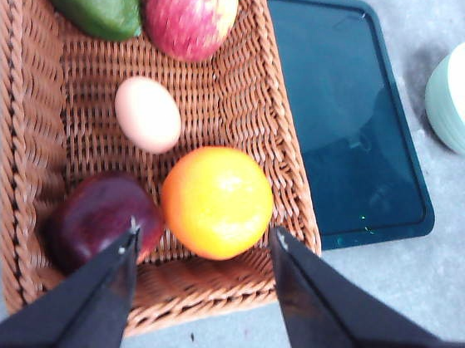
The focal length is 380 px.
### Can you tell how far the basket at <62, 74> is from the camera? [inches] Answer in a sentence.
In this image, the depth of the basket at <62, 74> is roughly 11.4 in.

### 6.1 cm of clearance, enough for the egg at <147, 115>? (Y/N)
Y

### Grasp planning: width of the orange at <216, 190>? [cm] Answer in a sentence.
From the image, the width of the orange at <216, 190> is estimated at 7.5 cm.

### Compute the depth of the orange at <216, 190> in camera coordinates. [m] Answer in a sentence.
In this image, the depth of the orange at <216, 190> is roughly 0.243 m.

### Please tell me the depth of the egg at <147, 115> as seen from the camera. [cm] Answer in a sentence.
The egg at <147, 115> has a depth from the camera of 26.4 cm.

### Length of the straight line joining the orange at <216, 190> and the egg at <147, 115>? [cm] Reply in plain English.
Straight-line distance, the orange at <216, 190> to the egg at <147, 115>: 7.3 cm.

